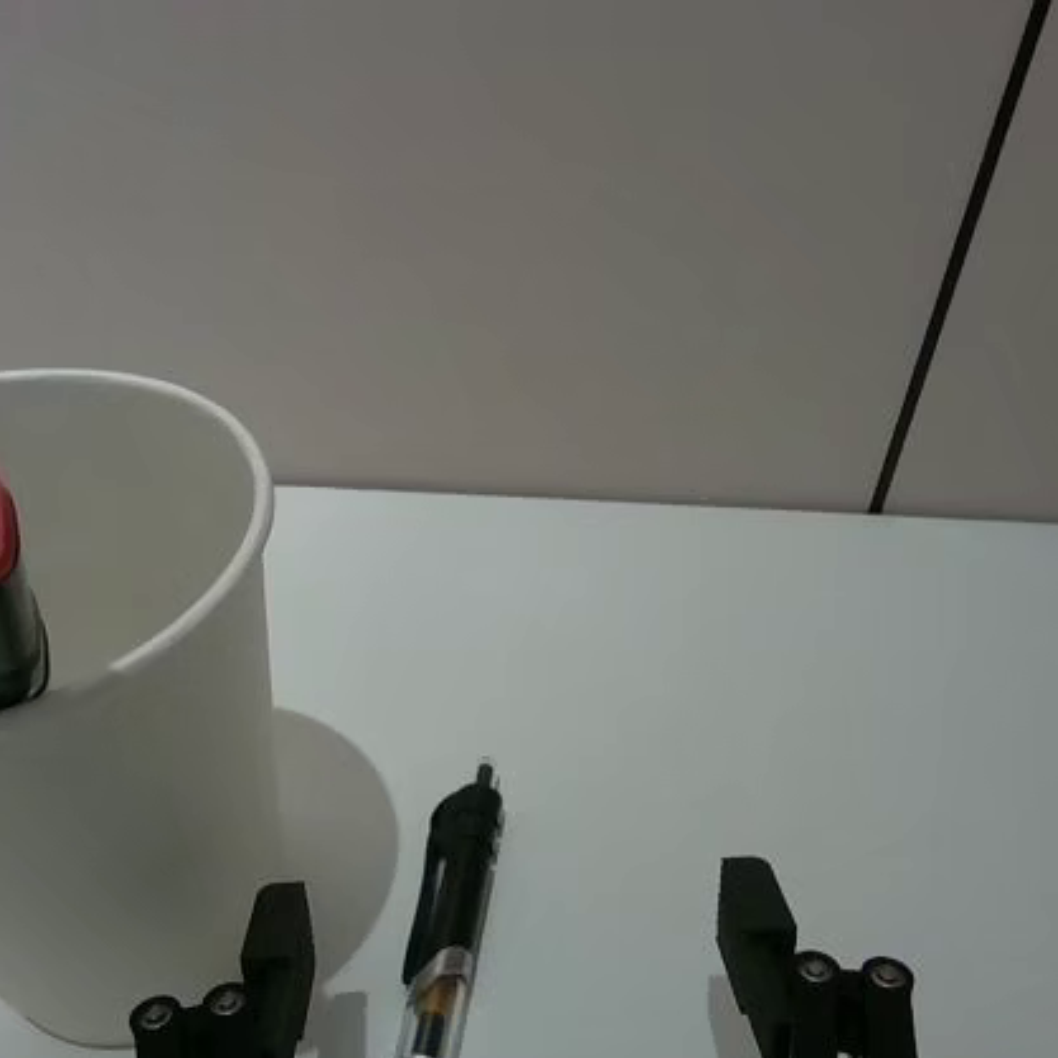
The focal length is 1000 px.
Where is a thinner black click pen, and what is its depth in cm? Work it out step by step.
Location: (440, 950)
Edge pixels: (410, 943), (477, 955)
Size in the image = sqrt((477 - 410)**2 + (955 - 943)**2) = 68 px
Physical size ~ 1.5 cm
Depth = focal length * physical size / size in the image = 1000 * 1.5 / 68 = 22.1 cm
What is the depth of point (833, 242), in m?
0.283
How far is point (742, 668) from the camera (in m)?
0.279
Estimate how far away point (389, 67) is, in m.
0.256
